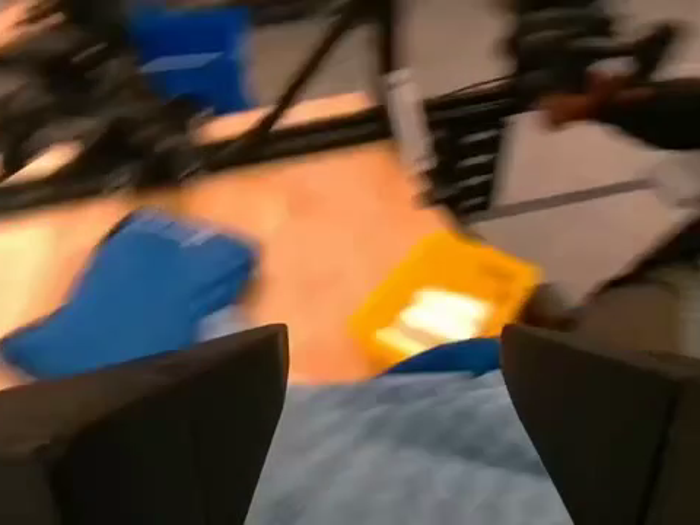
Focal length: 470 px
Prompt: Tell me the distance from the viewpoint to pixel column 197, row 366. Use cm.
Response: Around 6.6 cm.

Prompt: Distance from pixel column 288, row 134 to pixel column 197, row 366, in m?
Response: Around 0.733 m.

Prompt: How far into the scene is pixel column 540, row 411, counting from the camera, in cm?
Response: Around 8.9 cm.

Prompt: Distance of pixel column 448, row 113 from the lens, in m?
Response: Around 0.776 m.

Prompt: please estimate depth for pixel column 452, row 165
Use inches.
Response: Around 32.1 in.

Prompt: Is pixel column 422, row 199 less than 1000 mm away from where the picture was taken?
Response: Yes.

